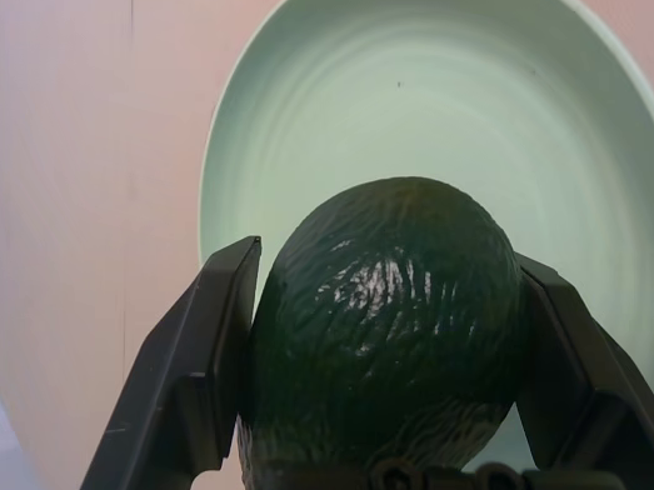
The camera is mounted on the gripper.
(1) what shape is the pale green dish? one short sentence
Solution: The pale green dish is round with a raised rim.
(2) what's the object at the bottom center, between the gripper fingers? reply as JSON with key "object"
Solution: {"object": "avocado"}
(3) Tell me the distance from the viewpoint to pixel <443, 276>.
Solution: 87mm or so.
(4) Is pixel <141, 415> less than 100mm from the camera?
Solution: Yep
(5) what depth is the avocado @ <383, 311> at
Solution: Estimated at 84mm.
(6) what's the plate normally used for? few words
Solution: holding or serving food
